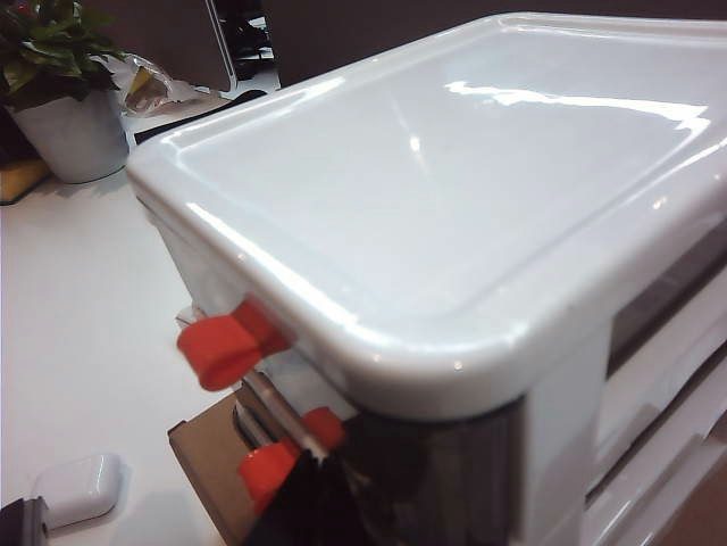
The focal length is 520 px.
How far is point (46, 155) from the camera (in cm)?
82.2
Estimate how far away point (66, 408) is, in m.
0.421
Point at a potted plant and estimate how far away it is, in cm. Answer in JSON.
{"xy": [57, 85], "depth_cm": 72.4}
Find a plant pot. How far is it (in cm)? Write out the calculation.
Position in the image: (80, 137)
Edge pixels: (61, 99), (79, 182)
Size in the image = √((79 - 61)² + (182 - 99)²) = 85 px
Real size ≈ 13.7 cm
Depth = focal length × real size / size in the image = 520 × 13.7 / 85 = 83.8 cm
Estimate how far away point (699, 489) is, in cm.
19.6
